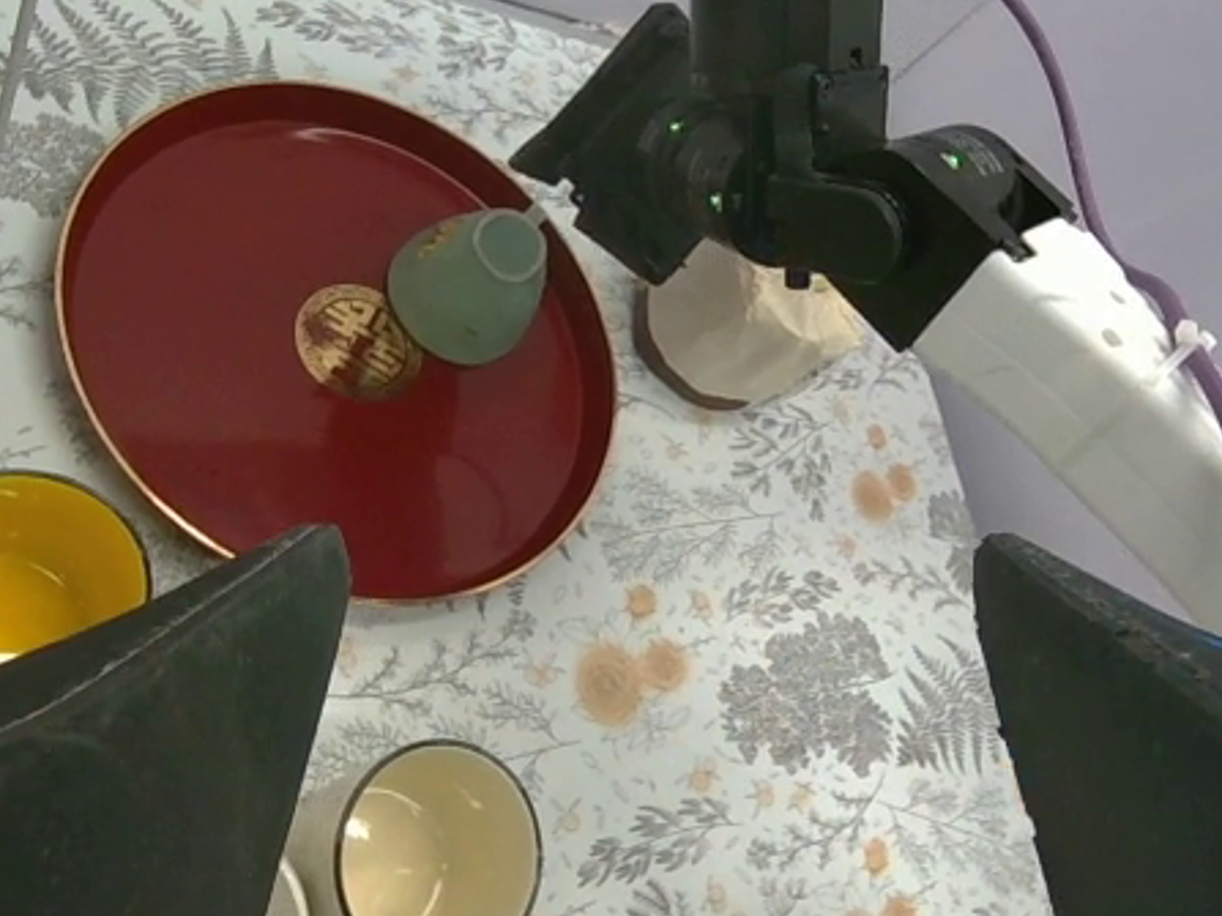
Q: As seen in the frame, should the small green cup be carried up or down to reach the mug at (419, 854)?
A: down
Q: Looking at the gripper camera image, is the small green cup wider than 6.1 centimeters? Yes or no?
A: yes
